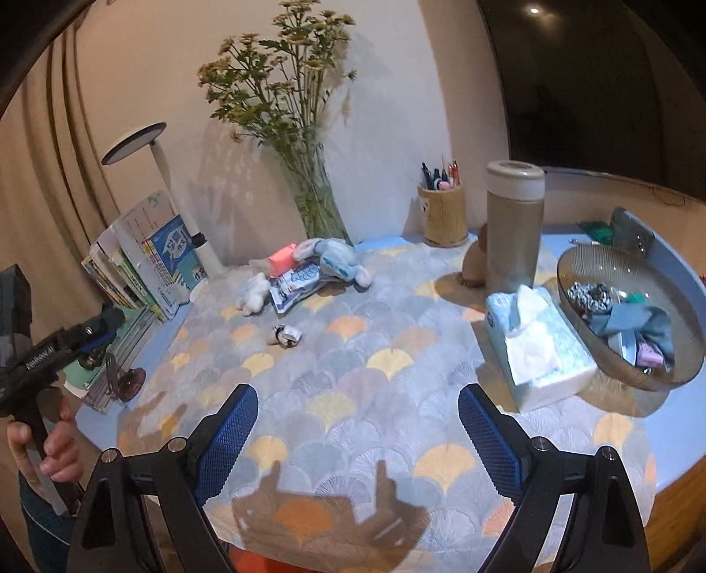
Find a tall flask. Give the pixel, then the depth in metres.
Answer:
(513,229), 0.248 metres

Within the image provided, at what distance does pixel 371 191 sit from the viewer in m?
0.53

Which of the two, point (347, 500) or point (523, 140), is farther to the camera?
point (523, 140)

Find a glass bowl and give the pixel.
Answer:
(573, 265)

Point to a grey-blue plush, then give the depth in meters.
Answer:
(336, 259), 0.418 meters

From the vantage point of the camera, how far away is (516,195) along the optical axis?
22.1cm

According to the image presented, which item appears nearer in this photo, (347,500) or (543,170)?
(347,500)

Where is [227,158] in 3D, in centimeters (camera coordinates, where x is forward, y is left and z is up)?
(49.7, 29.2, 34.6)

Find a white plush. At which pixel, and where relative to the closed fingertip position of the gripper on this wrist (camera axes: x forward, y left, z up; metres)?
(255, 292), offset (0.331, 0.179, 0.069)

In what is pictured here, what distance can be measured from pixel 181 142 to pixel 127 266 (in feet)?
1.07

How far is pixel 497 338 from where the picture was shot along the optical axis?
275mm

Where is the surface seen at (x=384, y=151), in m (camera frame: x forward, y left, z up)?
(0.465, -0.057, 0.313)

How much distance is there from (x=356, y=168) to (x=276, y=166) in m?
0.17

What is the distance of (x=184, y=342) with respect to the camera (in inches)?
18.31

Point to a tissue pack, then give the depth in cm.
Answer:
(535, 348), 21.3 cm

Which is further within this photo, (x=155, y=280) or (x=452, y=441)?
(x=155, y=280)

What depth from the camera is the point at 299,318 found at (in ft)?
1.43

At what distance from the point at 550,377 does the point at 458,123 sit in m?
0.47

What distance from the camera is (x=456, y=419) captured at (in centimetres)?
24.6

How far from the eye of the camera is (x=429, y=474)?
8.33 inches

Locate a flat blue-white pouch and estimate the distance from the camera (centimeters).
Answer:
(295, 284), 44.5 centimeters

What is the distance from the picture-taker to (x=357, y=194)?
1.752 ft

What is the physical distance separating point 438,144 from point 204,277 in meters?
0.68
